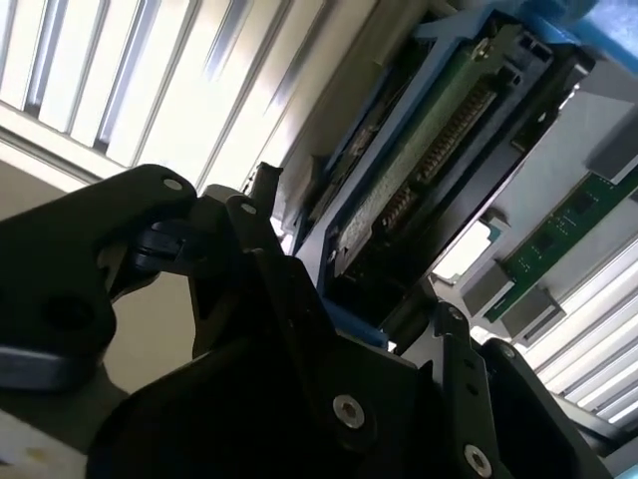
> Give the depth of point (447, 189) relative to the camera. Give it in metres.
approximately 0.105m
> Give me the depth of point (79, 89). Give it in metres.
approximately 0.226m
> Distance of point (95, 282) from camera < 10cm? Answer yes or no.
yes
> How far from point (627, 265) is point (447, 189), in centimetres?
approximately 23.5cm
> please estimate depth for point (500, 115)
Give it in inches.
approximately 3.8in
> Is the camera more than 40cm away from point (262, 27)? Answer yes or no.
no
